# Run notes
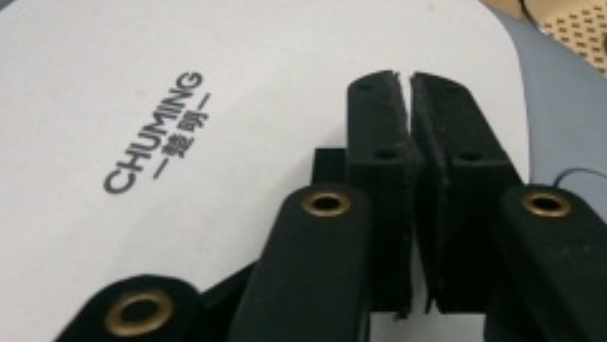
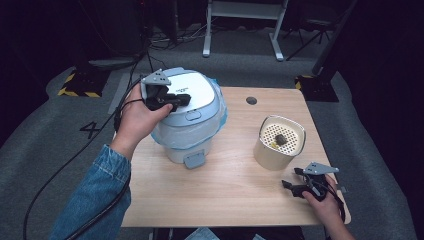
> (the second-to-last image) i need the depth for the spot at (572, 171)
Approximately 11.4 centimetres
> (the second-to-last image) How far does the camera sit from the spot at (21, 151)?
Approximately 12.5 centimetres
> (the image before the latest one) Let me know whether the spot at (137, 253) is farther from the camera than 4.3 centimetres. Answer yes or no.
Yes
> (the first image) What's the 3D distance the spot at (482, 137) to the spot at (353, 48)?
Approximately 5.8 centimetres
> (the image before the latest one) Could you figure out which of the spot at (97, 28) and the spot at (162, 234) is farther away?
The spot at (97, 28)
